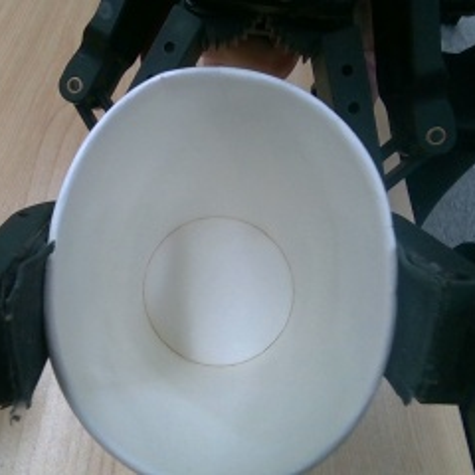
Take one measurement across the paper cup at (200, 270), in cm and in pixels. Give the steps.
Actual size ~ 6.5 cm
Endpoints: (50, 270), (394, 270)
Apparent size = 394 - 50 = 344 px
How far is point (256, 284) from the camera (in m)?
0.10
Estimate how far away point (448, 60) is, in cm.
33.4
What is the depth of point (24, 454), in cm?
18.7
